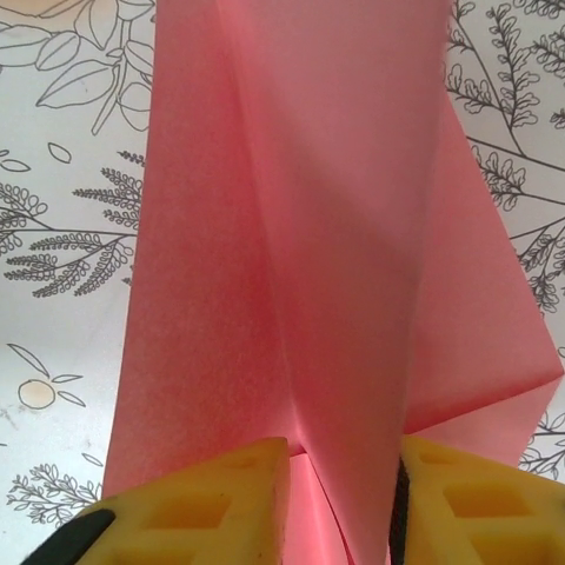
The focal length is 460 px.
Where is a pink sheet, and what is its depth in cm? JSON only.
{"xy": [325, 261], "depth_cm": 10.3}
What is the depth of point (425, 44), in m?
0.098
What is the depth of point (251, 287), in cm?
10.4
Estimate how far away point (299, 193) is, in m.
0.101
